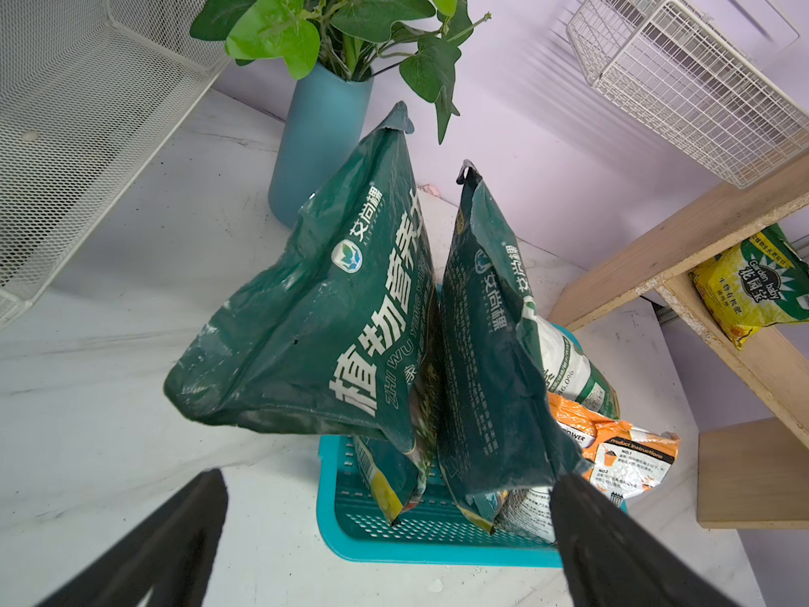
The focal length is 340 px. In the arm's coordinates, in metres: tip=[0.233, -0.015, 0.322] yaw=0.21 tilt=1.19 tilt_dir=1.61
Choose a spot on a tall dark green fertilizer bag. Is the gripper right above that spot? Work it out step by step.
Tall dark green fertilizer bag: at (309, 357)
Going straight down, the gripper lands at: (269, 565)
Offset right in the picture ≈ -0.026 m (measured in the arm's xy plane; from this camera angle, the point appears right of the landing spot)
Offset up in the picture ≈ 0.057 m
Picture right, in the arm's axes = (cos(yaw), sin(yaw)) = (cos(0.21), sin(0.21)) = (0.978, 0.208)
Picture up, in the arm's axes = (-sin(yaw), cos(yaw)) = (-0.208, 0.978)
Move = offset right × picture right + offset up × picture up = -0.026 × (0.978, 0.208) + 0.057 × (-0.208, 0.978) = (-0.037, 0.050) m
New position = tip + move = (0.233, -0.015) + (-0.037, 0.050) = (0.196, 0.035) m
Length of the move = √((-0.037)² + 0.050²) = 0.062 m
Lined up (within 0.02 m)? 0.062 ≥ 0.02, so no
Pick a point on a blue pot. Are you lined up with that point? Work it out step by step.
Blue pot: at (329, 104)
Going straight down, the gripper lands at: (269, 565)
Offset right in the picture ≈ -0.047 m (measured in the arm's xy plane; from this camera angle, the point appears right of the landing spot)
Offset up in the picture ≈ 0.343 m
Picture right, in the arm's axes = (cos(yaw), sin(yaw)) = (cos(0.21), sin(0.21)) = (0.978, 0.208)
Picture up, in the arm's axes = (-sin(yaw), cos(yaw)) = (-0.208, 0.978)
Move = offset right × picture right + offset up × picture up = -0.047 × (0.978, 0.208) + 0.343 × (-0.208, 0.978) = (-0.117, 0.326) m
New position = tip + move = (0.233, -0.015) + (-0.117, 0.326) = (0.116, 0.311) m
Length of the move = √((-0.117)² + 0.326²) = 0.346 m
Lined up (within 0.02 m)? 0.346 ≥ 0.02, so no
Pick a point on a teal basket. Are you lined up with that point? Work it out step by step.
Teal basket: at (434, 536)
Going straight down, the gripper lands at: (269, 565)
Offset right in the picture ≈ 0.123 m
Offset up in the picture ≈ 0.018 m
Picture right, in the arm's axes = (cos(yaw), sin(yaw)) = (cos(0.21), sin(0.21)) = (0.978, 0.208)
Picture up, in the arm's axes = (-sin(yaw), cos(yaw)) = (-0.208, 0.978)
Move = offset right × picture right + offset up × picture up = 0.123 × (0.978, 0.208) + 0.018 × (-0.208, 0.978) = (0.117, 0.043) m
New position = tip + move = (0.233, -0.015) + (0.117, 0.043) = (0.350, 0.028) m
Length of the move = √(0.117² + 0.043²) = 0.125 m
Lined up (within 0.02 m)? 0.125 ≥ 0.02, so no
